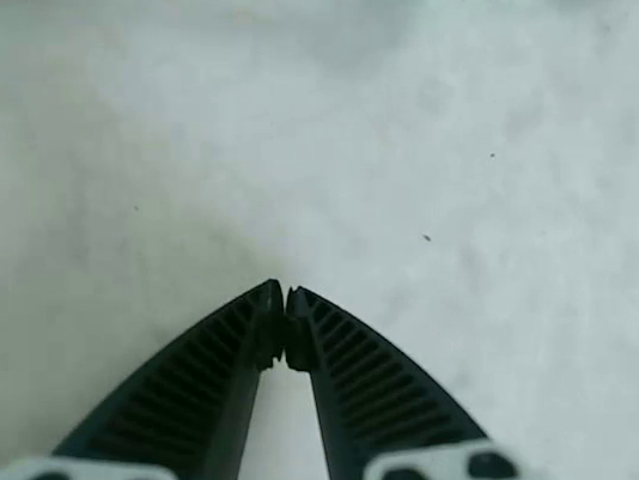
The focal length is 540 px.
camera depth of the spot at pixel (239, 266) = 14.5 cm
camera depth of the spot at pixel (281, 76) = 14.8 cm
measured depth of the spot at pixel (308, 415) = 14.2 cm
greater camera distance (the spot at pixel (436, 332), the spot at pixel (75, 444)) = the spot at pixel (436, 332)
